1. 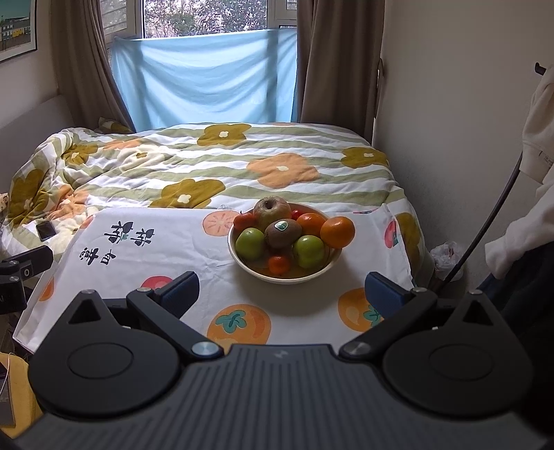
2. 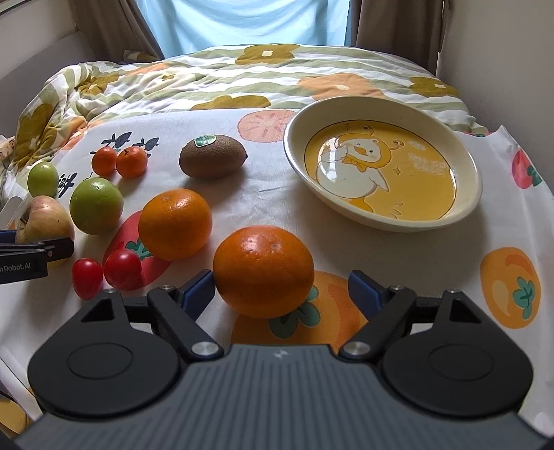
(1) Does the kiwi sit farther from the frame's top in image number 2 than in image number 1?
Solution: No.
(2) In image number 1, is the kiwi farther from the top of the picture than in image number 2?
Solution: Yes.
